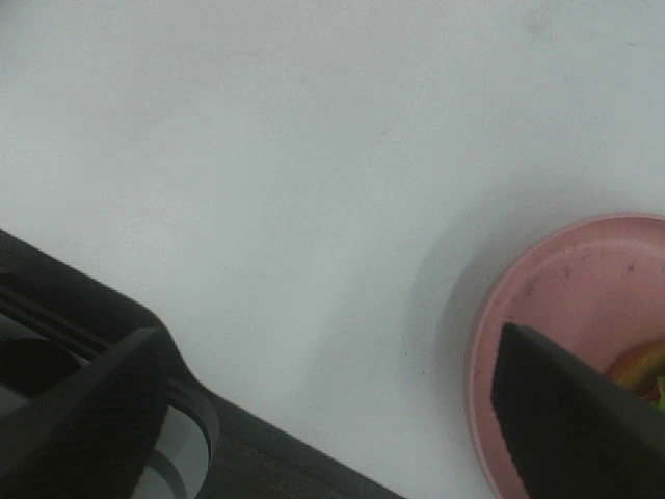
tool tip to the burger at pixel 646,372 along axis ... 148 mm.
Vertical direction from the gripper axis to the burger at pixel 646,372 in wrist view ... Down.
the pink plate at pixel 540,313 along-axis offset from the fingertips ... 166 mm.
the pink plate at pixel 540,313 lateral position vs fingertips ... 126 mm right.
